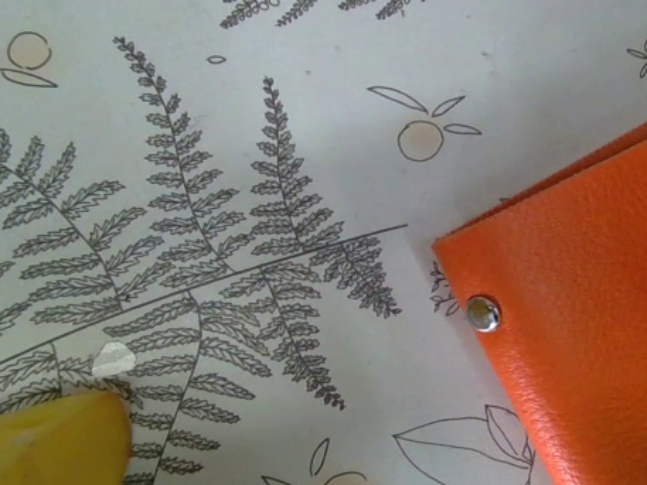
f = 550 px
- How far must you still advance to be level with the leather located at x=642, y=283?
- 0.01 m
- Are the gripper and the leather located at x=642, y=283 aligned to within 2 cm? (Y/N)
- N
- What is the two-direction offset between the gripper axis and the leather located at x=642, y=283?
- right: 0.04 m, up: 0.02 m
